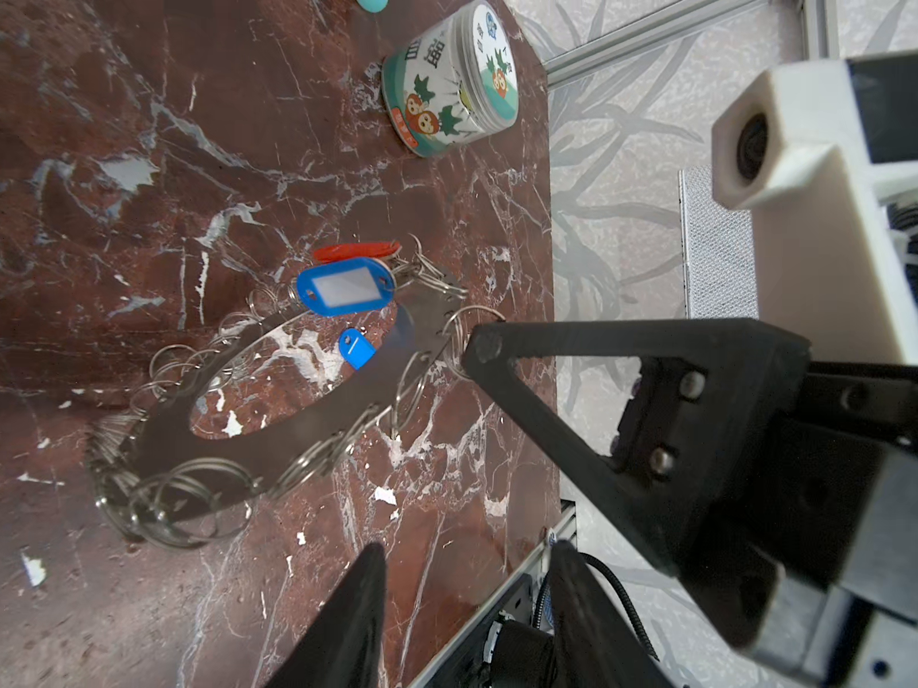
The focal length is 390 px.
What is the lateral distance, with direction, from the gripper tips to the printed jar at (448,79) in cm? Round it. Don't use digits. One centimetre left.
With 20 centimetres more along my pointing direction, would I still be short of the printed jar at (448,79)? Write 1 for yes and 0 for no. 1
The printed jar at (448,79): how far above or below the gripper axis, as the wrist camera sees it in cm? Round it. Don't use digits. Twelve centimetres up.
